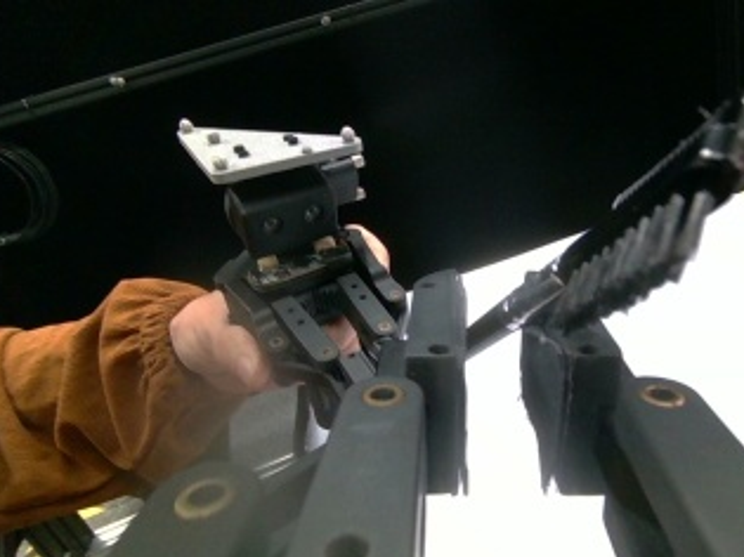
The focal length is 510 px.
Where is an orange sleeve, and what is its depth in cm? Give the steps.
Position in the image: (83, 416)
Opposite edges: (47, 326), (102, 499)
Apparent size = √((102 − 47)² + (499 − 326)²) = 182 px
Real size ≈ 12.6 cm
Distance from the camera = focal length × real size ÷ apparent size = 510 × 12.6 ÷ 182 = 35.3 cm
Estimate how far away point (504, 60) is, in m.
0.91
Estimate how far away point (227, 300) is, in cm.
23.7
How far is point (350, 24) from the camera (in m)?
0.87
